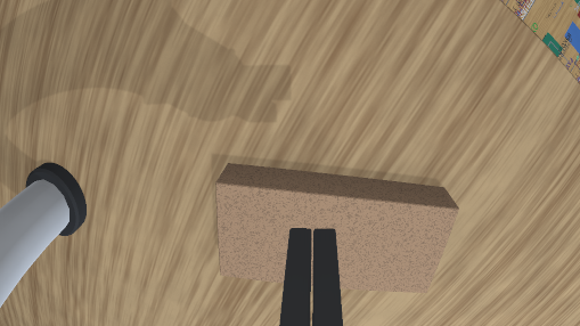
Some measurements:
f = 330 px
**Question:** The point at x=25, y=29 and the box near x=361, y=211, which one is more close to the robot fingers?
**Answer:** The box near x=361, y=211

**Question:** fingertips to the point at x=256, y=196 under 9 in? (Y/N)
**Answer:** Y

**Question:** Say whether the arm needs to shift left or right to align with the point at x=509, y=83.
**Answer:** Right

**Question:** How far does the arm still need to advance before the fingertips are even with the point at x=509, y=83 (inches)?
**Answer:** 5.3 in

